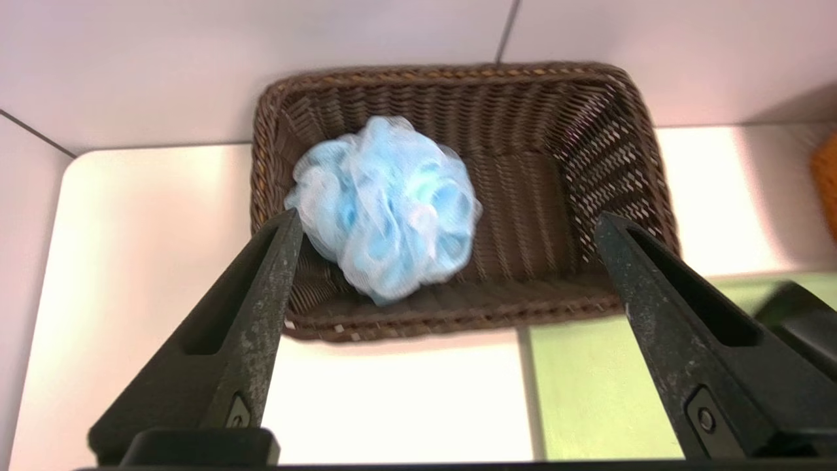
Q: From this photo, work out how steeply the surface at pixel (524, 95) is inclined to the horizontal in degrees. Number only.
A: 87
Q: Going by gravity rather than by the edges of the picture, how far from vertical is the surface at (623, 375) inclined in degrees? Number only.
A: 89
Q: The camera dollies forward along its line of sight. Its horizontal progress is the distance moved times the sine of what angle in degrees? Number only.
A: 18
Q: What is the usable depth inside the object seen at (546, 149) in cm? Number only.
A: 10.2
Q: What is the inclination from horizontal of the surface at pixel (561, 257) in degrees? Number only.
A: 6
